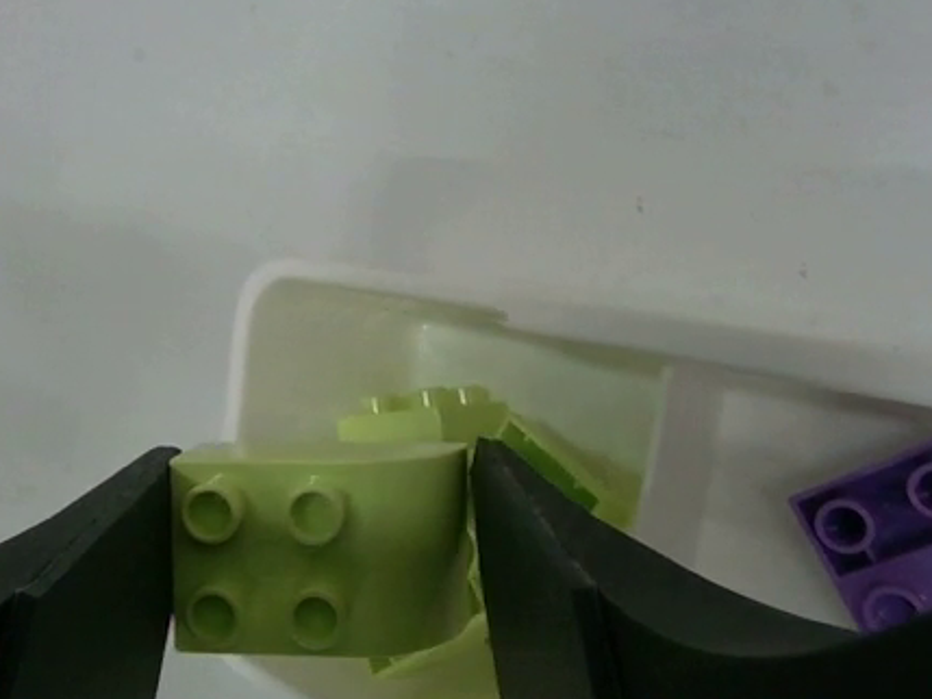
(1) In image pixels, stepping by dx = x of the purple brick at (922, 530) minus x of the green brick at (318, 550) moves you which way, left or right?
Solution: right
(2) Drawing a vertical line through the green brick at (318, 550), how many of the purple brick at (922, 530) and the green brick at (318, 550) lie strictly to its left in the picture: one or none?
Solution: none
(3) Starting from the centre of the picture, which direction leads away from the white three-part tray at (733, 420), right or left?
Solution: left
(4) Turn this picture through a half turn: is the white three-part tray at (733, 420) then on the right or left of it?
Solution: left
